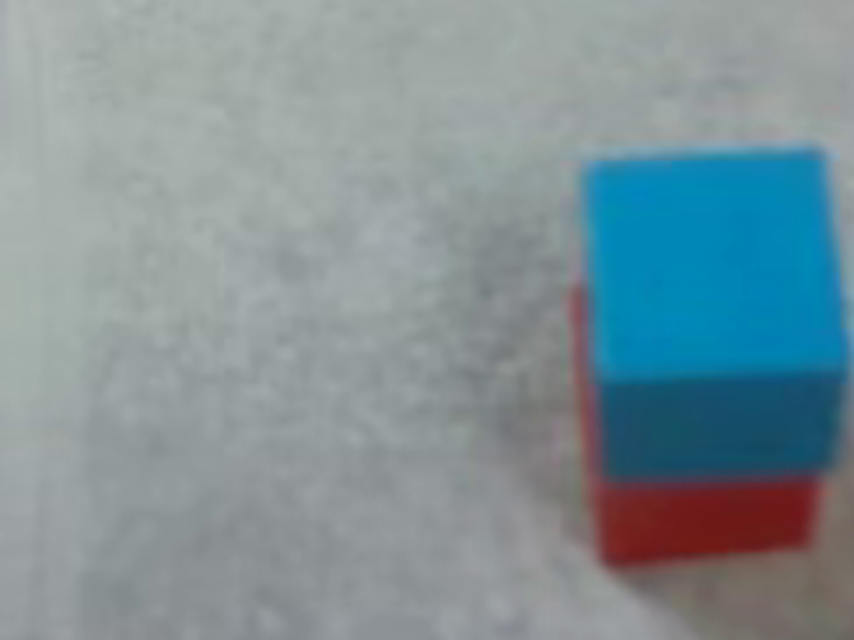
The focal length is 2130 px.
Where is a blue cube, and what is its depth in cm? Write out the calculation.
Location: (719, 306)
Edge pixels: (709, 156), (728, 477)
Apparent size = sqrt((728 - 709)^2 + (477 - 156)^2) = 322 px
Actual size: about 5.2 cm
Distance from the camera = focal length * actual size / apparent size = 2130 * 5.2 / 322 = 34.4 cm
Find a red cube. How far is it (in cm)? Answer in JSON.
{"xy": [712, 512], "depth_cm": 36.1}
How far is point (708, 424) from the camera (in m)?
0.329
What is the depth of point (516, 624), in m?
0.378
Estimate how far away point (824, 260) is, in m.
0.320
